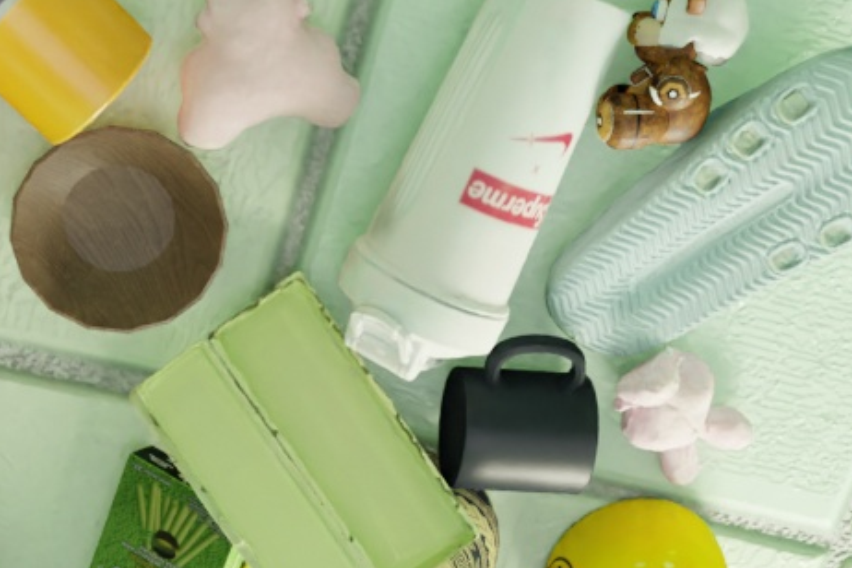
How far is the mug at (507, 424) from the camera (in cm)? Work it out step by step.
Opposite edges: (439, 414), (598, 414)
True span ≈ 9.1 cm
Span in pixels = 598 − 439 = 159 px
Focal length ≈ 1690 px
Depth = focal length × true span ÷ span in pixels = 1690 × 9.1 ÷ 159 = 96.7 cm
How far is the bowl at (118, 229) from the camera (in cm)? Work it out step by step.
Opposite edges: (9, 227), (227, 227)
True span ≈ 11.8 cm
Span in pixels = 227 − 9 = 218 px
Depth = focal length × true span ÷ span in pixels = 1690 × 11.8 ÷ 218 = 91.5 cm
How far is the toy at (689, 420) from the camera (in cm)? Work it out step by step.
Opposite edges: (621, 378), (695, 479)
True span ≈ 7.5 cm
Span in pixels = √((695 − 621)² + (479 − 378)²) = 125 px
Depth = focal length × true span ÷ span in pixels = 1690 × 7.5 ÷ 125 = 101.4 cm
